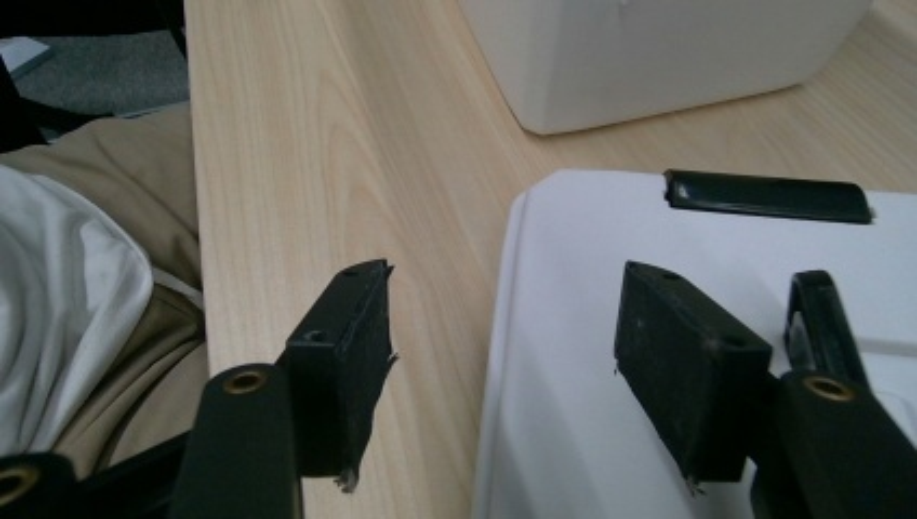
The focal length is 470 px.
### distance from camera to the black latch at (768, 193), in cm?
Close to 17.0 centimeters.

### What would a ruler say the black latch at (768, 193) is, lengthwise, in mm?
70 millimeters.

